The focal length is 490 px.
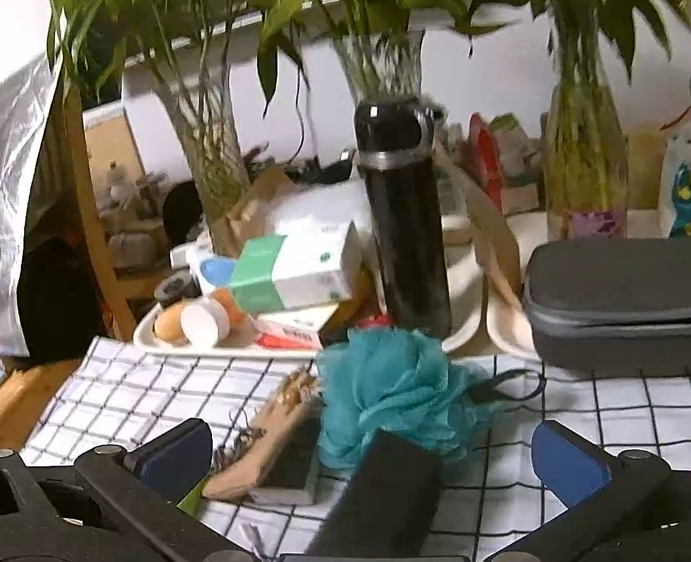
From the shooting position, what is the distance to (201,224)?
3.000 ft

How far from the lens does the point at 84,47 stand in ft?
1.575

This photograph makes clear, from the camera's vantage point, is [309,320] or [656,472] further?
[309,320]

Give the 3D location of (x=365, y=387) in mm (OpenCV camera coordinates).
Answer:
(14, 74, 336)

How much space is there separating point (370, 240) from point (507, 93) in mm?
625

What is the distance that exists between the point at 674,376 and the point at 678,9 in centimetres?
41.1

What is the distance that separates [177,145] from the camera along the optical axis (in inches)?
51.20

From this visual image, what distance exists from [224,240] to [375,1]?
390 mm

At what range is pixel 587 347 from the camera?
360 millimetres

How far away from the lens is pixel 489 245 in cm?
47.8

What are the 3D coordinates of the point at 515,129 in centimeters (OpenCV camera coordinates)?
(30.4, -27.9, 82.7)

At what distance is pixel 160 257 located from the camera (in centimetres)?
105.2

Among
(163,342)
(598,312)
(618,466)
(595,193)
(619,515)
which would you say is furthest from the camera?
(163,342)

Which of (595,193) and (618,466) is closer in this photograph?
(618,466)

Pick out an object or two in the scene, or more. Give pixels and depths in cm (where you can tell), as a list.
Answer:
- teal mesh bath pouf [394,394]
- black flask [404,217]: 42.5 cm
- checked cloth [630,414]: 34.3 cm
- black soft block [388,499]: 26.0 cm
- grey zip case [637,302]: 34.5 cm
- tan fabric pouch [277,440]: 35.3 cm

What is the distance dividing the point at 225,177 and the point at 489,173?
1.494ft

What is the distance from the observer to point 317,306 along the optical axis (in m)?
0.523

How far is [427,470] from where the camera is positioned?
0.881 feet
